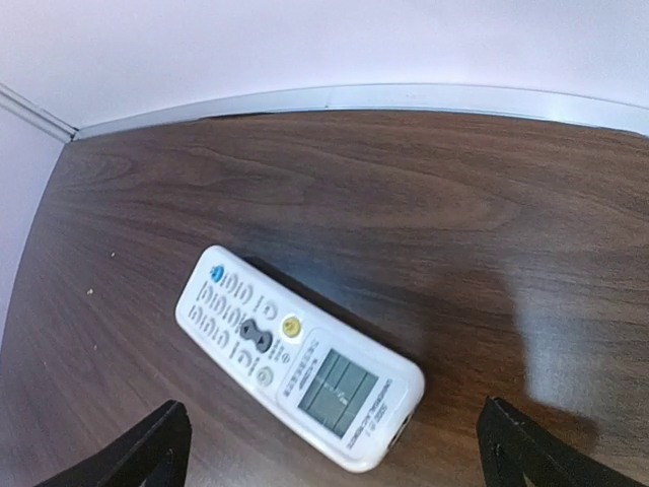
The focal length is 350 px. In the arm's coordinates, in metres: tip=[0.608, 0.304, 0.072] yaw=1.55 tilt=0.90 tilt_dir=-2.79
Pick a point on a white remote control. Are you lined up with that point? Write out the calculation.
White remote control: pixel (341, 390)
Where the gripper would land if lowered vertically: (366, 416)
Offset right in the image ≈ -0.009 m
Offset up in the image ≈ 0.010 m
Image right, in the arm's axes = (cos(yaw), sin(yaw)) = (cos(1.55), sin(1.55)) = (0.021, 1.000)
Image up, in the arm's axes = (-sin(yaw), cos(yaw)) = (-1.000, 0.021)
Move = offset right · image right + offset up · image up = -0.009 · (0.021, 1.000) + 0.010 · (-1.000, 0.021) = (-0.010, -0.009) m
Goal = tip + move = (0.608, 0.304) + (-0.010, -0.009) = (0.598, 0.295) m
Length of the move = √((-0.010)² + (-0.009)²) = 0.013 m
Lined up (within 0.02 m)? 0.013 < 0.02, so yes
